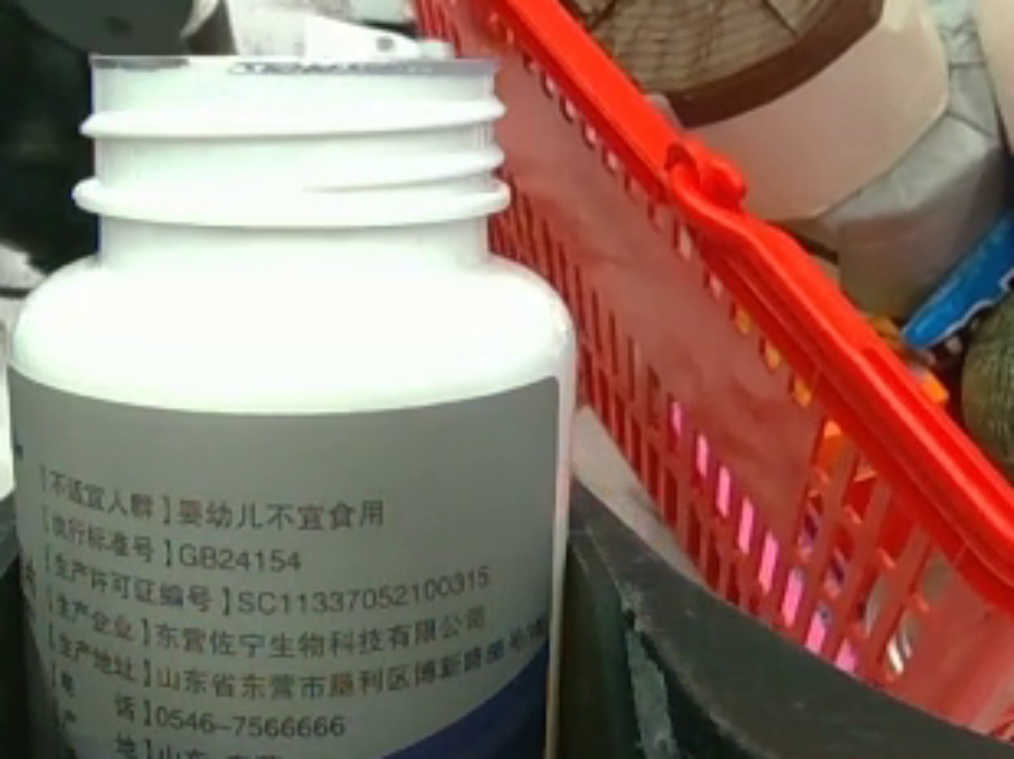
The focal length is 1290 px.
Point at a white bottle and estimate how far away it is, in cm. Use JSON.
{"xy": [289, 410], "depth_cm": 9.2}
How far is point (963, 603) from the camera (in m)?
0.32
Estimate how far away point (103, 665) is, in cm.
10.2
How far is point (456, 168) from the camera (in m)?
0.10
